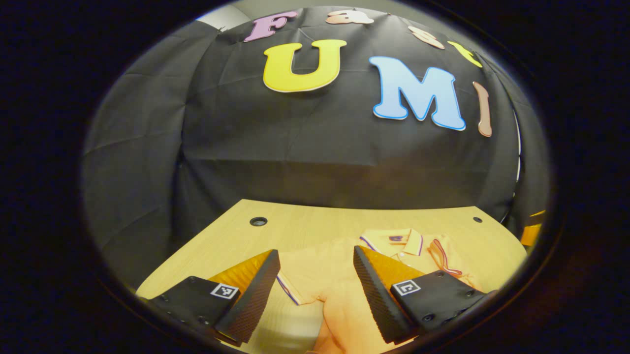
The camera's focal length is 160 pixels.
Going straight from the surface at [364, 215] to the surface at [367, 294] covers forty-seven centimetres.
As the crow flies, the surface at [423, 165] to the surface at [385, 227] is thirty-one centimetres.
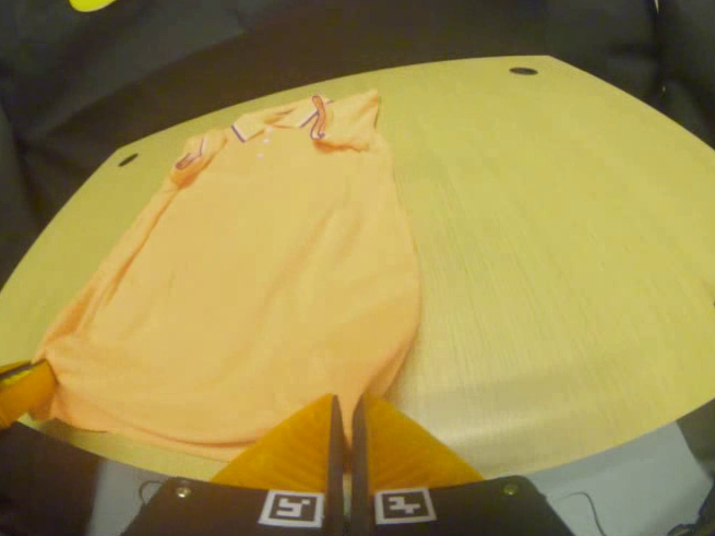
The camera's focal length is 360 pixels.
Going straight from the surface at [540, 261] to the surface at [185, 59] covers seventy-eight centimetres.
As the crow flies, the surface at [185, 88] to the surface at [324, 130] is forty-eight centimetres.
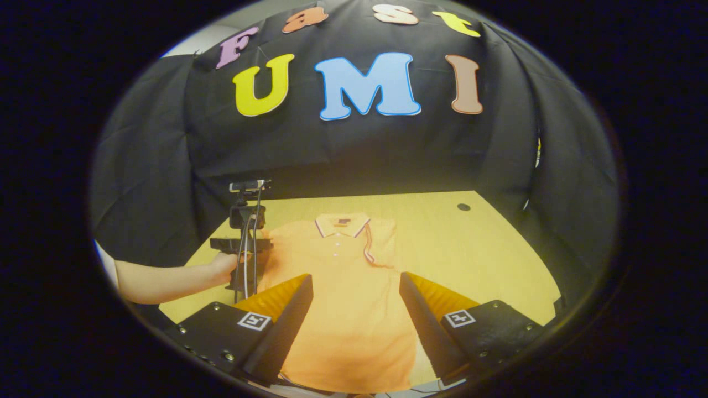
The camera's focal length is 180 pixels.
Going straight from the surface at [396, 152] to the surface at [444, 167] covers twenty-two centimetres.
As the crow flies, the surface at [424, 289] to the surface at [489, 110] is seventy-seven centimetres.
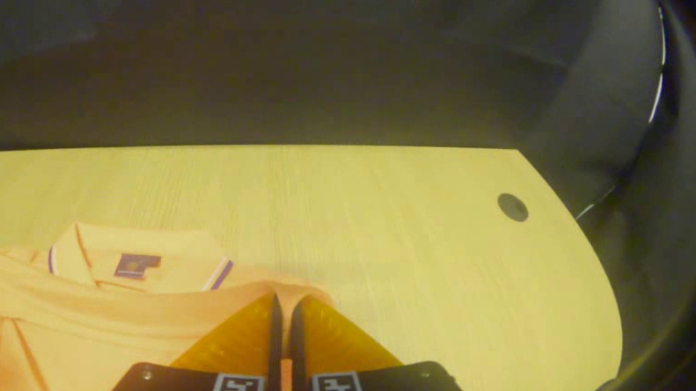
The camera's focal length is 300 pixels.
Going straight from the surface at [123, 1] to the surface at [251, 324] covers thirty-one centimetres.
As the crow flies, the surface at [484, 323] to the surface at [377, 3] is thirty-five centimetres.
